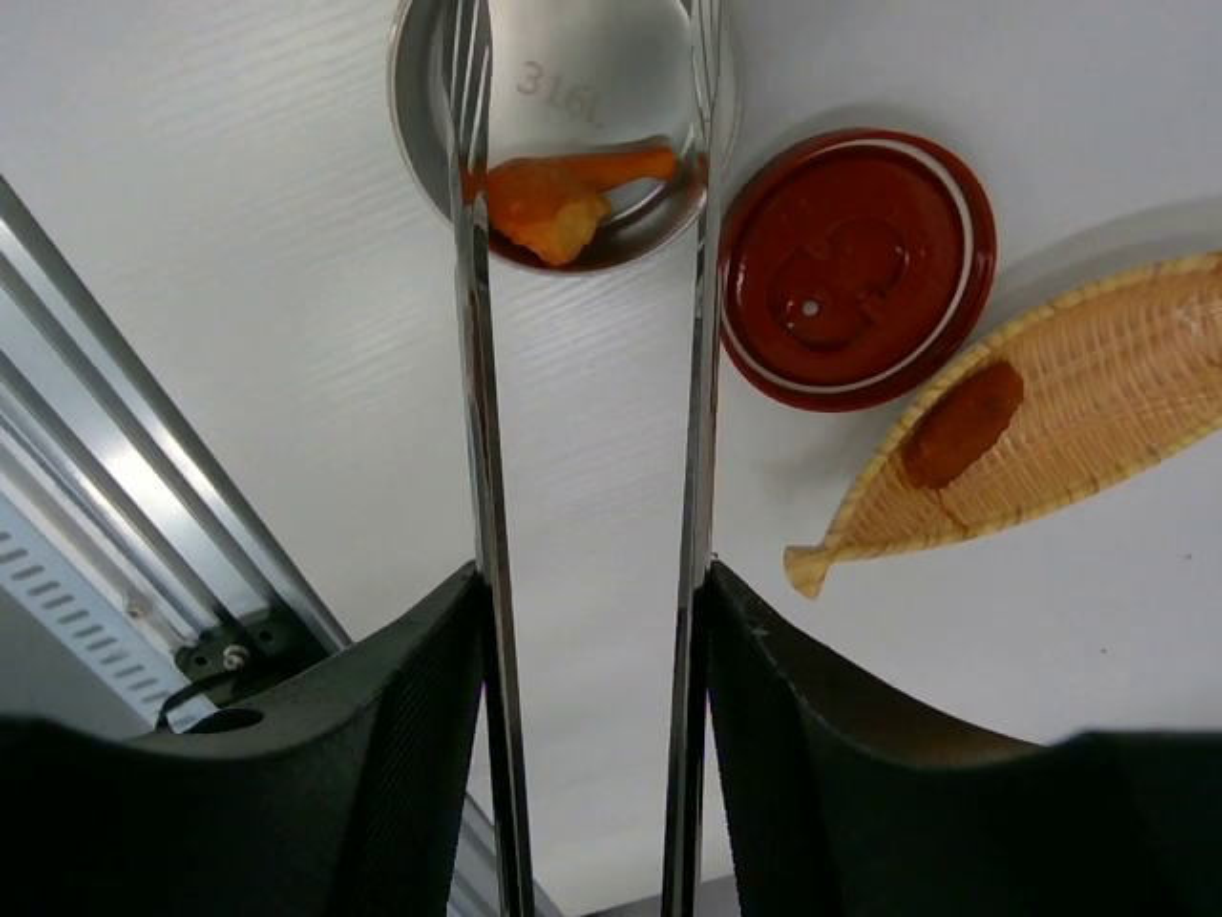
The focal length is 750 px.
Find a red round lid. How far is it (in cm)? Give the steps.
Position in the image: (860, 243)
Edge pixels: (858, 130), (858, 407)
Span in the image = 407 - 130 = 277 px
Actual span ≈ 11.6 cm
Distance = focal length × actual span / span in the image = 750 × 11.6 / 277 = 31.4 cm
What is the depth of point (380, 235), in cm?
29.9
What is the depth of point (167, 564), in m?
0.37
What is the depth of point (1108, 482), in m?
0.35
